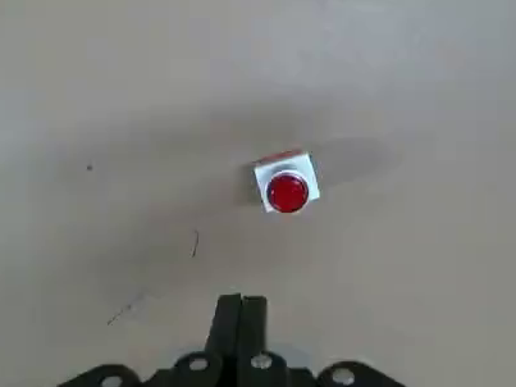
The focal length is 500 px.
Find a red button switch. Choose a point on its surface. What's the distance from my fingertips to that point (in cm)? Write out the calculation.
Where the fingertips would meet: at (245, 317), depth: about 15.6 cm
Red button switch: at (287, 192), depth: about 28.6 cm
Forward = object depth - fingertip depth = 28.6 - 15.6 = 13.0 cm
Right of the fingertips: about 1.7 cm
Down from the fingertips: about -2.6 cm
Distance = sqrt(forward^2 + right^2 + down^2) = sqrt(13.0^2 + 1.7^2 + (-2.6)^2) = 13.4 cm
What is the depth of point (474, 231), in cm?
36.6
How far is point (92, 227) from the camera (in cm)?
37.4
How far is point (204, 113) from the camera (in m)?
0.360
